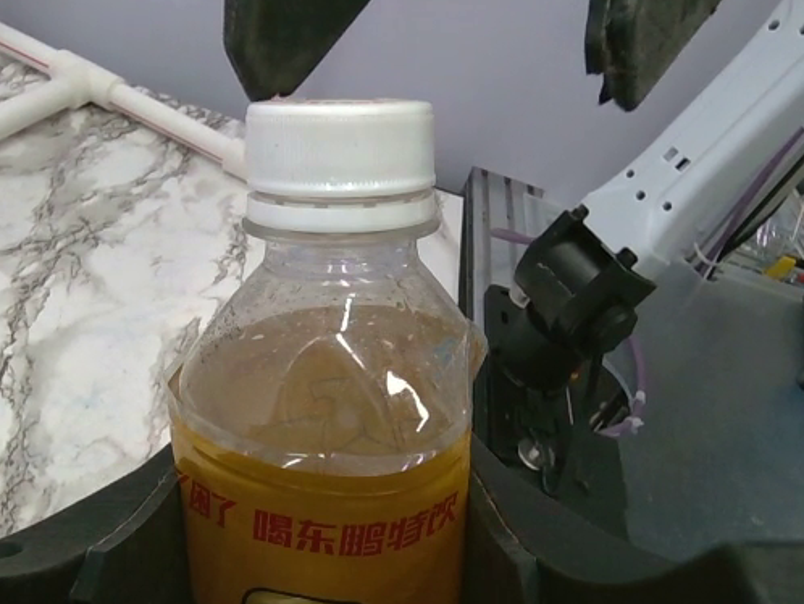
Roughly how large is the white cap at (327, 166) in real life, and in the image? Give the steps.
Real size: about 2.8 cm
Endpoints: (247, 166), (433, 166)
Size in pixels = 433 - 247 = 186 px
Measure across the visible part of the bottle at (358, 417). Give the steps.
Real size: about 4.7 cm
Endpoints: (171, 417), (469, 417)
Size in pixels = 469 - 171 = 298 px
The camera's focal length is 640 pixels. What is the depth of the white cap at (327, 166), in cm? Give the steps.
Distance = focal length * real size / size in pixels = 640 * 2.8 / 186 = 9.6 cm
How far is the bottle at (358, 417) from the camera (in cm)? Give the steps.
Distance = focal length * real size / size in pixels = 640 * 4.7 / 298 = 10.1 cm
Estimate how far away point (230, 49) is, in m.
0.102
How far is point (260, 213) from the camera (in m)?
0.095
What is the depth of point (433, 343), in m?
0.100
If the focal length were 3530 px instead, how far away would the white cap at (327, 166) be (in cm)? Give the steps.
Distance = focal length * real size / size in pixels = 3530 * 2.8 / 186 = 53.1 cm
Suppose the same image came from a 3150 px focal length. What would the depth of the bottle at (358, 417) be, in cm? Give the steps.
Distance = focal length * real size / size in pixels = 3150 * 4.7 / 298 = 49.7 cm
